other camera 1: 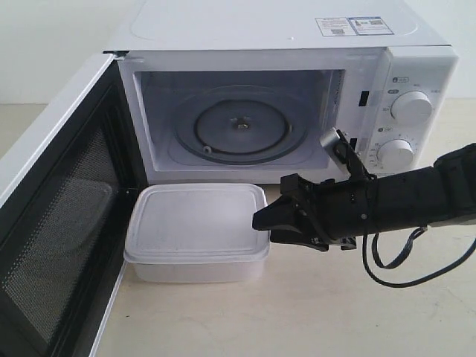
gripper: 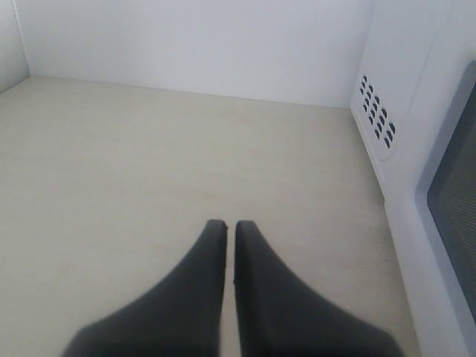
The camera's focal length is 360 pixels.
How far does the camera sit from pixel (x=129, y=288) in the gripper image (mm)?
312 mm
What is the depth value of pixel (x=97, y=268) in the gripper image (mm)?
329 mm
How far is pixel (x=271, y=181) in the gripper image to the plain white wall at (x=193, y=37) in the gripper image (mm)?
301 mm
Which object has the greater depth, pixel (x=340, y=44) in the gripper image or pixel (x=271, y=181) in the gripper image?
pixel (x=340, y=44) in the gripper image
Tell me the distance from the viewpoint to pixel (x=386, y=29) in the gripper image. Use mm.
465 mm
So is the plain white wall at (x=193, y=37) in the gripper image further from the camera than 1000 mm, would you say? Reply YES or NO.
NO
